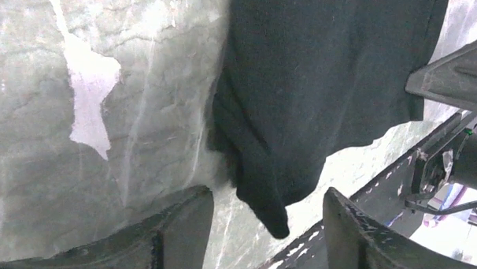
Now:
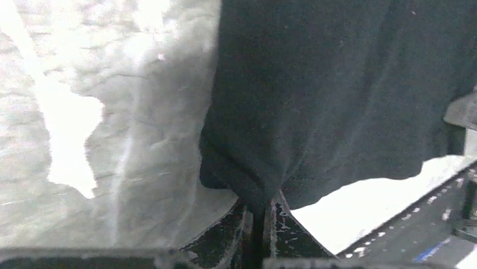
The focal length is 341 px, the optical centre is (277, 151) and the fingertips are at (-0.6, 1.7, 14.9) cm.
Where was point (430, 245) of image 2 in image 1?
[389, 218]
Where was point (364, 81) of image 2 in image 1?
[348, 54]
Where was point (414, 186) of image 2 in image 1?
[375, 161]
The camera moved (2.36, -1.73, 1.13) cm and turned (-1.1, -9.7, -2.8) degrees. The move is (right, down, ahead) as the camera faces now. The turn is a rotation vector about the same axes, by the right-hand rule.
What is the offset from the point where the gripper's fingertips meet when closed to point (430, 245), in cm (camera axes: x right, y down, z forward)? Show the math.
In image 1: (389, 218)
Lens distortion: small, but the shift is too small to rely on once the turn is undone
Estimated depth ≈ 30.1 cm
Right of the camera ≈ 13.7 cm
Down from the camera ≈ 8.4 cm
Offset = (right, down, depth) − fingertips = (13.7, 8.4, 30.1) − (-0.6, 1.7, 14.9) = (14.3, 6.7, 15.2) cm
Between the fingers? no
